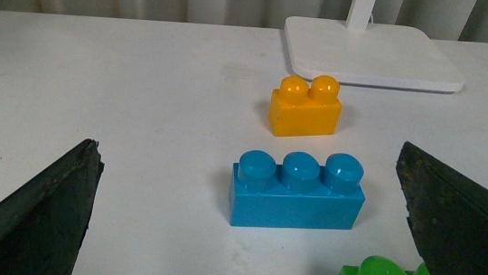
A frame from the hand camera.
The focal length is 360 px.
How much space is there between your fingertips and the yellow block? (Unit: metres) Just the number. 0.264
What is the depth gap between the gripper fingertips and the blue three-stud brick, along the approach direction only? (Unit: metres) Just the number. 0.107
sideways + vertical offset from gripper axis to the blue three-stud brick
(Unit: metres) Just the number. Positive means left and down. (-0.050, +0.130)
